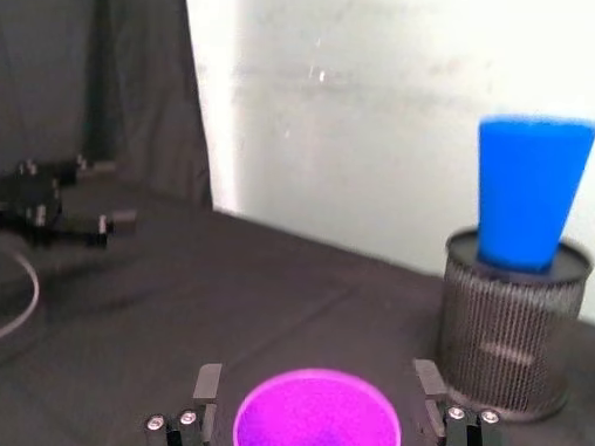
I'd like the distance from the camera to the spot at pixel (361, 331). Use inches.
I'd estimate 15.1 inches.
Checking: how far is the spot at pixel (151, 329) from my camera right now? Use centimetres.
About 38.6 centimetres.
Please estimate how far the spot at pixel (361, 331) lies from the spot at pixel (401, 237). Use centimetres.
About 49.2 centimetres apart.
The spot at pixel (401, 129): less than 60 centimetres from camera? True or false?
False.
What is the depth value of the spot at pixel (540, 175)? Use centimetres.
About 25.3 centimetres from the camera.
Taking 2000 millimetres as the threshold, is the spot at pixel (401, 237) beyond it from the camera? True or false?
False.
